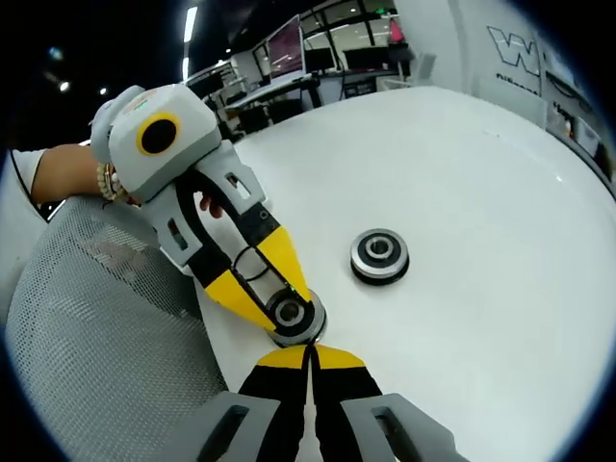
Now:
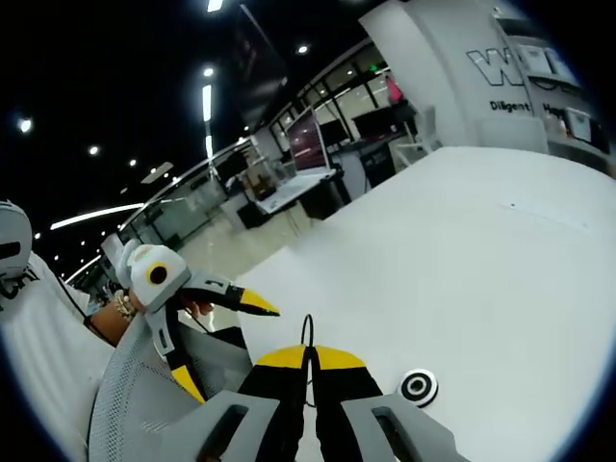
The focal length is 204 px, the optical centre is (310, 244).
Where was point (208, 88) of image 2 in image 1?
[194, 9]
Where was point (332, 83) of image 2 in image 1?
[331, 16]
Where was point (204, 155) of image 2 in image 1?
[179, 77]
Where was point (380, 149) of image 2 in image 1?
[366, 81]
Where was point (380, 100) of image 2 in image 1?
[379, 41]
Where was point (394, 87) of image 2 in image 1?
[396, 29]
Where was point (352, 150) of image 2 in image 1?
[336, 77]
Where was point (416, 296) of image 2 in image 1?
[380, 171]
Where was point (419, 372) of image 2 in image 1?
[384, 232]
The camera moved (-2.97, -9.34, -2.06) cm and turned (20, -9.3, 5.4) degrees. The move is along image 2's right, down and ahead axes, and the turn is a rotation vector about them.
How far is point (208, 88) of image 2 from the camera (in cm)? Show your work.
Match in image 1: (194, 9)
Lens distortion: too large to triangulate
Depth by eye ≈ 179.8 cm
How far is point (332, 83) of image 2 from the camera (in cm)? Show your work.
Match in image 1: (331, 16)
Lens distortion: too large to triangulate
Depth by eye ≈ 294.4 cm
